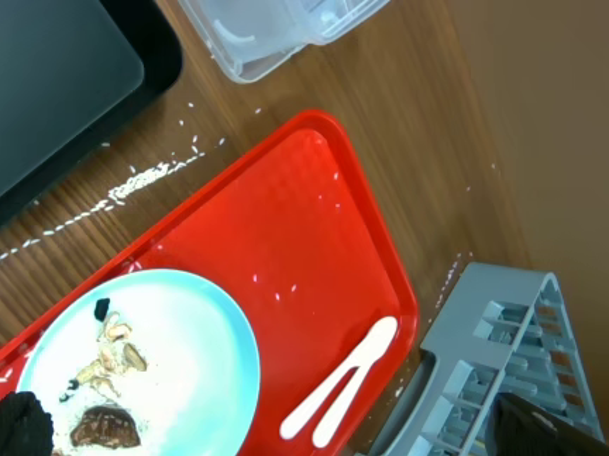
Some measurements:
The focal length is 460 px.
* **the large light blue plate @ (165, 300) approach depth from the fingertips (cm):** 22
* **L/R offset from the fingertips to the large light blue plate @ (165, 300) (cm):** 7 to the left
* **range to the white spoon @ (370, 349) from gripper tips (cm):** 41
